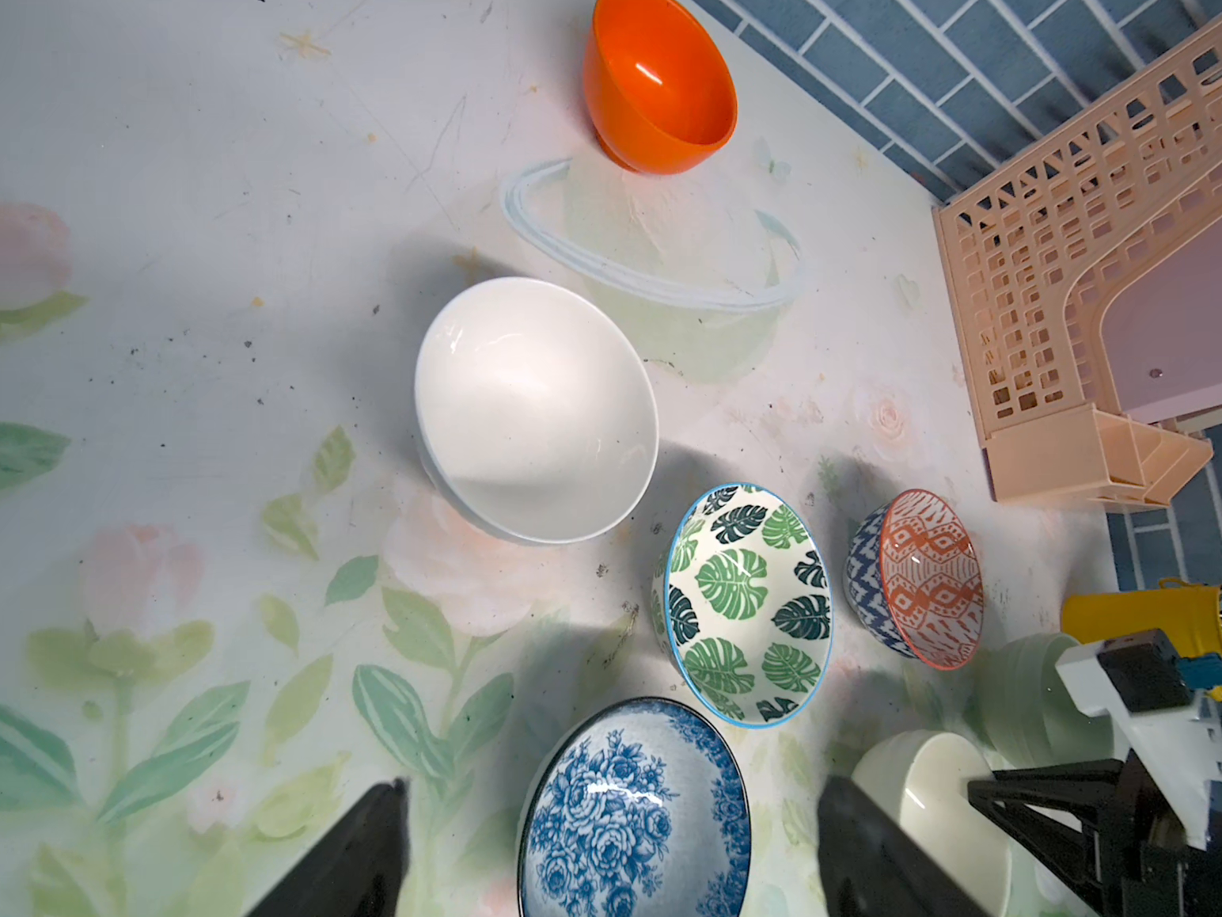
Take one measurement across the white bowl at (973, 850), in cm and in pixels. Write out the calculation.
True size ≈ 11.3 cm
Edge pixels: (888, 739), (1010, 859)
Apparent size = √((1010 - 888)² + (859 - 739)²) = 171 px
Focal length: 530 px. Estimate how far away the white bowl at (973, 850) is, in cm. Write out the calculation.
Distance = focal length · true size / apparent size = 530 · 11.3 / 171 = 35.0 cm
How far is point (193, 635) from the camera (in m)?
0.213
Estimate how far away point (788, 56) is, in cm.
51.7
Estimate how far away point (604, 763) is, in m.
0.272
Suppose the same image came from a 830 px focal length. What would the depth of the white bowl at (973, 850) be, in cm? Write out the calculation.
Distance = focal length · true size / apparent size = 830 · 11.3 / 171 = 54.8 cm
